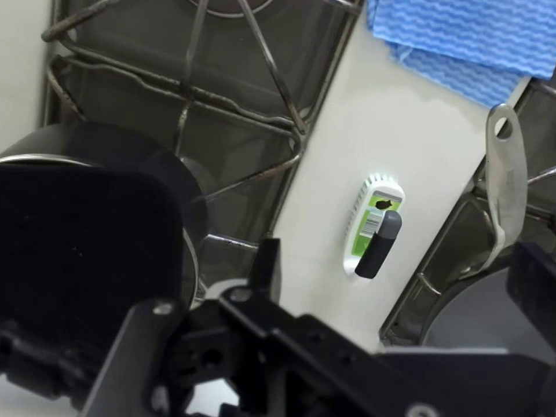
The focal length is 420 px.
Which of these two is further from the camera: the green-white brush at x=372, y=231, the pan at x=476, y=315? the pan
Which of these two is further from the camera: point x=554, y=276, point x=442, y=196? point x=442, y=196
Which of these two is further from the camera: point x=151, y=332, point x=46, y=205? point x=46, y=205
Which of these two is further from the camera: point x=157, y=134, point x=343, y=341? point x=157, y=134
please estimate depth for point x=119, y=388 roughly 8.5 centimeters
